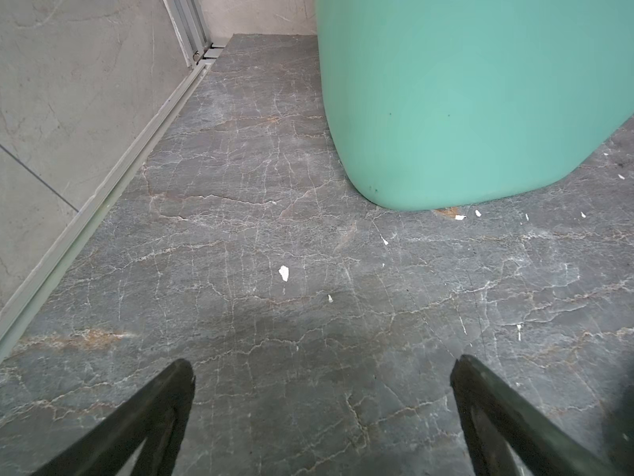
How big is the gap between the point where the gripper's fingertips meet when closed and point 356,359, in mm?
57

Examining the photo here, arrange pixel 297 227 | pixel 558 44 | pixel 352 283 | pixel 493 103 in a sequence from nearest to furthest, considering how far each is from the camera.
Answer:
pixel 558 44
pixel 493 103
pixel 352 283
pixel 297 227

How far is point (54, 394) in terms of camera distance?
5.86 inches

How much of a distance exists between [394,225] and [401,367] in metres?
0.086

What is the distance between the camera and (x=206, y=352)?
0.154 m

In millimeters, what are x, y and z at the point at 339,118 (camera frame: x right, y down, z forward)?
(14, -71, 165)

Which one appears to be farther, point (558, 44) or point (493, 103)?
point (493, 103)

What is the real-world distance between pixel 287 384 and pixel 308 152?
168mm

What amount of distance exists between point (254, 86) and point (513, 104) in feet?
0.841

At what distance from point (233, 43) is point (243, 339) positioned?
362 mm

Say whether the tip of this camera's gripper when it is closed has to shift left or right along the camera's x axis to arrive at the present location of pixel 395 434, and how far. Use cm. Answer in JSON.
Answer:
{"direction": "right", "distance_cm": 3.6}

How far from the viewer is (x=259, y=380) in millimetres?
146

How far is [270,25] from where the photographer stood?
14.95 inches

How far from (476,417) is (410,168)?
0.369 feet

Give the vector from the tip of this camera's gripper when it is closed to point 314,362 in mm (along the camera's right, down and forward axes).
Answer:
(-3, 16, 52)

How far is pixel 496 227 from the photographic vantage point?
7.24 inches

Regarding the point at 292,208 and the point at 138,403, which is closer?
the point at 138,403

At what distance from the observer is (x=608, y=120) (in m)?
0.146

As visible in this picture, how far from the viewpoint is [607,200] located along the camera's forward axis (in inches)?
7.45

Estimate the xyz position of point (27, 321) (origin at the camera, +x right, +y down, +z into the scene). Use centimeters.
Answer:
(-17.8, 4.8, 17.0)

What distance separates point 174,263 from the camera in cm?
18.5

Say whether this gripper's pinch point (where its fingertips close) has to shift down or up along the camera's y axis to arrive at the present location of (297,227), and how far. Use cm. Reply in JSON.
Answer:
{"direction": "up", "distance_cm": 5.4}

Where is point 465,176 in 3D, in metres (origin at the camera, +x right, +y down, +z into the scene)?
(0.092, -0.036, 0.161)

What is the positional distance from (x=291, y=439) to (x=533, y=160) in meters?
0.201

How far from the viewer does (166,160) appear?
0.783 feet

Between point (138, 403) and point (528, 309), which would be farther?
point (528, 309)

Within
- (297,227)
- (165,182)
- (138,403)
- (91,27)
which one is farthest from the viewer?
(91,27)
